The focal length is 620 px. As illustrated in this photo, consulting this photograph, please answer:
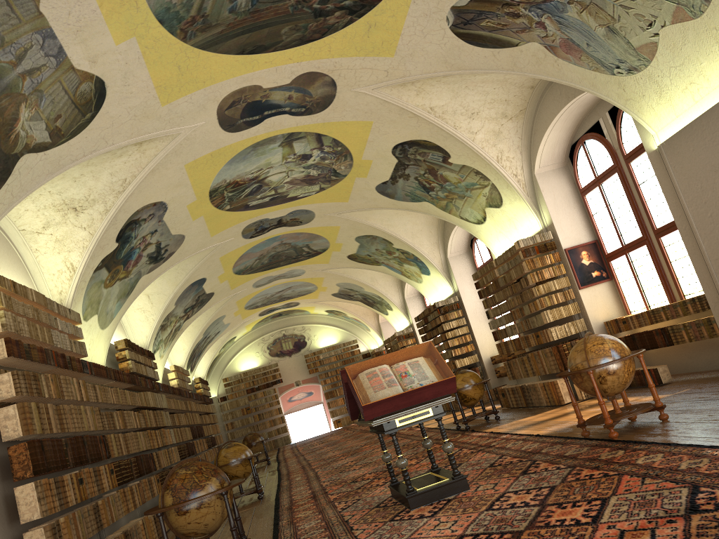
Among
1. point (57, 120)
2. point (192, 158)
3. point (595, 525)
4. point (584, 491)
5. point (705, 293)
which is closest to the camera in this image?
point (595, 525)

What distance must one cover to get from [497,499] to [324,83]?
8.41 m

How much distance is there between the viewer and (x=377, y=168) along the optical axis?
1642cm

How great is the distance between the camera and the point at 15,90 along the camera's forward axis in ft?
25.9

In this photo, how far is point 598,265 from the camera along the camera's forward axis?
14400mm

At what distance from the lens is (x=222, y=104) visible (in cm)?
1164

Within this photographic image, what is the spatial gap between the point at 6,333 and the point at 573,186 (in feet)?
39.6

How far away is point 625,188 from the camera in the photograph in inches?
509

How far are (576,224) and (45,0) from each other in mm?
11573

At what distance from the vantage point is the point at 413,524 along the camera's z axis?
6.94m

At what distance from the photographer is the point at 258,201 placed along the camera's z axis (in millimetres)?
17425

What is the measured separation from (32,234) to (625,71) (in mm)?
11099

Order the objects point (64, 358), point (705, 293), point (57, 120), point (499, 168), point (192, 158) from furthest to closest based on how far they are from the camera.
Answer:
point (499, 168) > point (192, 158) > point (64, 358) > point (705, 293) > point (57, 120)

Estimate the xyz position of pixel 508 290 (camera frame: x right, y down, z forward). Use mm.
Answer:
(3738, 208, 15668)

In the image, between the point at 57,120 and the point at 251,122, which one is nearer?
the point at 57,120

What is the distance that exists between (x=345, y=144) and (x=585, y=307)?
676 centimetres

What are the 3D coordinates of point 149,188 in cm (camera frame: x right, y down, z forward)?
(-437, -195, 1297)

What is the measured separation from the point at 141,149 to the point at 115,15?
12.5 feet

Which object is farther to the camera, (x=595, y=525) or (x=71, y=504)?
(x=71, y=504)

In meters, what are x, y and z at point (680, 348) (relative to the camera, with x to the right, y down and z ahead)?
(6.56, 1.36, 12.75)

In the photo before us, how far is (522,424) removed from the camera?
1281 cm

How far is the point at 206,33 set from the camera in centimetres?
945

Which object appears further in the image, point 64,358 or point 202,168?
point 202,168
